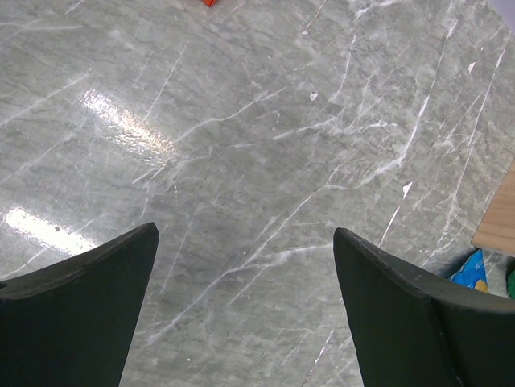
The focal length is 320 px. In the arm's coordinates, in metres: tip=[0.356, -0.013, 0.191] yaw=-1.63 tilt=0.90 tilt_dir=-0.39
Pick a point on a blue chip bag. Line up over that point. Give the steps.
Blue chip bag: at (471, 276)
Spot straight below the gripper: (185, 204)
Gap right in the picture ≈ 0.372 m
Gap up in the picture ≈ -0.101 m
Picture right, in the arm's axes = (cos(yaw), sin(yaw)) = (cos(-1.63), sin(-1.63)) = (-0.059, -0.998)
Picture up, in the arm's axes = (-sin(yaw), cos(yaw)) = (0.998, -0.059)
Move = gap right * picture right + gap up * picture up = 0.372 * (-0.059, -0.998) + (-0.101) * (0.998, -0.059) = (-0.123, -0.365) m
Target = tip + move = (0.356, -0.013) + (-0.123, -0.365) = (0.233, -0.378) m
Length of the move = sqrt((-0.123)^2 + (-0.365)^2) = 0.385 m
Already lined up (within 0.02 m)? 0.385 >= 0.02, so no
